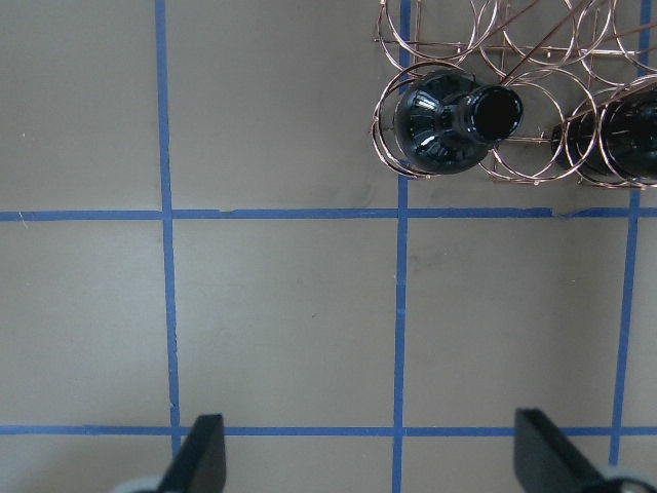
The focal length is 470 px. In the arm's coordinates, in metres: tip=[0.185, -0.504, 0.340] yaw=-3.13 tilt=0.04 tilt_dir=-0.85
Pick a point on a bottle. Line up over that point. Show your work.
Bottle: at (453, 118)
Going straight down, the gripper lands at: (350, 281)
Offset right in the image ≈ 0.058 m
Offset up in the image ≈ 0.125 m
Image right, in the arm's axes = (cos(yaw), sin(yaw)) = (cos(-3.13), sin(-3.13)) = (-1.000, -0.012)
Image up, in the arm's axes = (-sin(yaw), cos(yaw)) = (0.012, -1.000)
Move = offset right × image right + offset up × image up = 0.058 × (-1.000, -0.012) + 0.125 × (0.012, -1.000) = (-0.057, -0.126) m
Goal = tip + move = (0.185, -0.504) + (-0.057, -0.126) = (0.128, -0.630) m
Distance to move = √((-0.057)² + (-0.126)²) = 0.138 m
Lined up before moving (within 0.02 m)? 0.138 ≥ 0.02, so no
